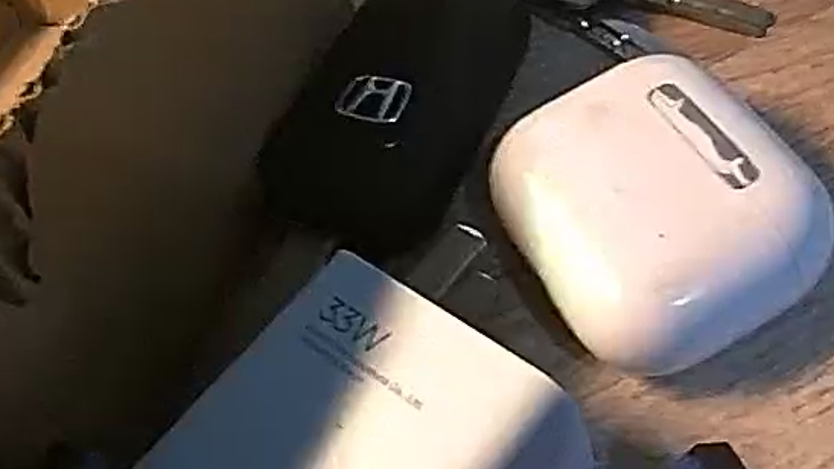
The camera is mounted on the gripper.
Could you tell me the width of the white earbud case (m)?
0.043 m
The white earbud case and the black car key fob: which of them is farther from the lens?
the black car key fob
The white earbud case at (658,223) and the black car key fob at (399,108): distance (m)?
0.057 m
